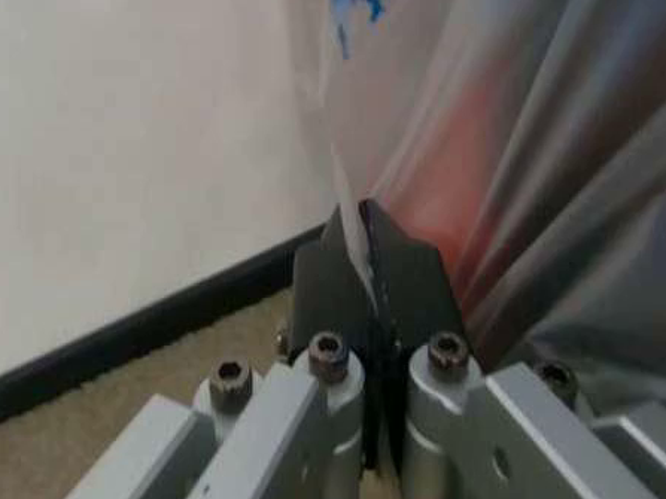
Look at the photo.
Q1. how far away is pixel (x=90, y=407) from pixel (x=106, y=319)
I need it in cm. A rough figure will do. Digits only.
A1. 7

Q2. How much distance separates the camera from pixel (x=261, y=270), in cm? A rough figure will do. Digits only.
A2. 50

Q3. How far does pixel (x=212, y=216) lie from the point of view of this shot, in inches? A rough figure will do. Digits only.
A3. 18

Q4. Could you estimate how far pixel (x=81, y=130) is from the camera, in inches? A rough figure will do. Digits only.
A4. 14

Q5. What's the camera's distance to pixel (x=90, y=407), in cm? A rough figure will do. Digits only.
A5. 49

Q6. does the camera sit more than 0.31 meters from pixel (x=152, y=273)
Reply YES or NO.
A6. YES.

